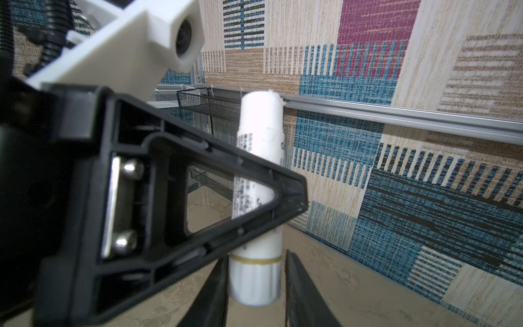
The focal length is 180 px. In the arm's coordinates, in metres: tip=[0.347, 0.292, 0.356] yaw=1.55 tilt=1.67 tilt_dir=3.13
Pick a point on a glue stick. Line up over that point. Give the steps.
Glue stick: at (260, 127)
Going straight down, the gripper lands at: (256, 266)
Gap right in the picture ≈ -0.001 m
Gap up in the picture ≈ 0.017 m
Picture right, in the arm's axes = (cos(yaw), sin(yaw)) = (cos(1.55), sin(1.55)) = (0.021, 1.000)
Picture up, in the arm's axes = (-sin(yaw), cos(yaw)) = (-1.000, 0.021)
Move = gap right · picture right + gap up · picture up = -0.001 · (0.021, 1.000) + 0.017 · (-1.000, 0.021) = (-0.017, -0.001) m
Target = tip + move = (0.347, 0.292) + (-0.017, -0.001) = (0.330, 0.291) m
Length of the move = √((-0.017)² + (-0.001)²) = 0.017 m
Already lined up (within 0.02 m)? 0.017 < 0.02, so yes
